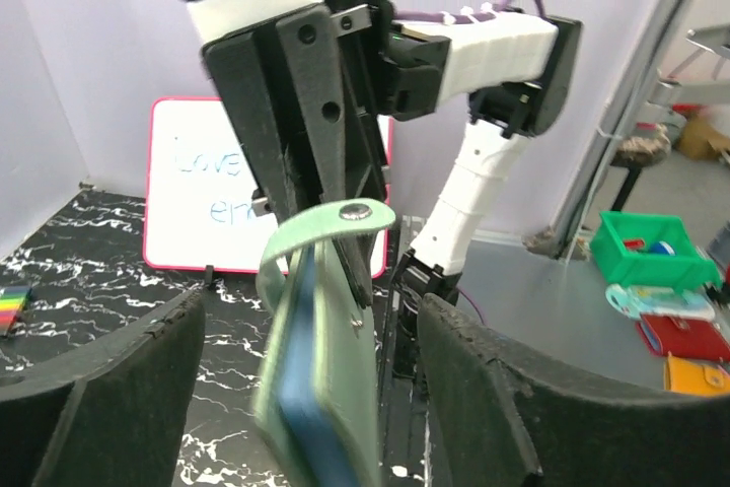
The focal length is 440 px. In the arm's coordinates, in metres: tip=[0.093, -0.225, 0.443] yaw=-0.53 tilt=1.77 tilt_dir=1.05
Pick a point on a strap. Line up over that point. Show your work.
Strap: at (358, 217)
Spot straight below the gripper: (309, 299)
Offset right in the picture ≈ 0.013 m
Offset up in the picture ≈ 0.001 m
Picture right, in the arm's axes = (cos(yaw), sin(yaw)) = (cos(-0.53), sin(-0.53)) = (0.863, -0.506)
Picture up, in the arm's axes = (-sin(yaw), cos(yaw)) = (0.506, 0.863)
Move = offset right × picture right + offset up × picture up = 0.013 × (0.863, -0.506) + 0.001 × (0.506, 0.863) = (0.012, -0.006) m
Goal = tip + move = (0.093, -0.225) + (0.012, -0.006) = (0.105, -0.231) m
Distance to move = √(0.012² + (-0.006)²) = 0.013 m
Lined up already (within 0.02 m)? 0.013 < 0.02, so yes
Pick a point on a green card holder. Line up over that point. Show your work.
Green card holder: at (313, 398)
Spot straight below the gripper: (309, 299)
Offset right in the picture ≈ 0.001 m
Offset up in the picture ≈ -0.047 m
Picture right, in the arm's axes = (cos(yaw), sin(yaw)) = (cos(-0.53), sin(-0.53)) = (0.863, -0.506)
Picture up, in the arm's axes = (-sin(yaw), cos(yaw)) = (0.506, 0.863)
Move = offset right × picture right + offset up × picture up = 0.001 × (0.863, -0.506) + (-0.047) × (0.506, 0.863) = (-0.023, -0.041) m
Goal = tip + move = (0.093, -0.225) + (-0.023, -0.041) = (0.070, -0.266) m
Distance to move = √((-0.023)² + (-0.041)²) = 0.047 m
Lined up already (within 0.02 m)? 0.047 ≥ 0.02, so no
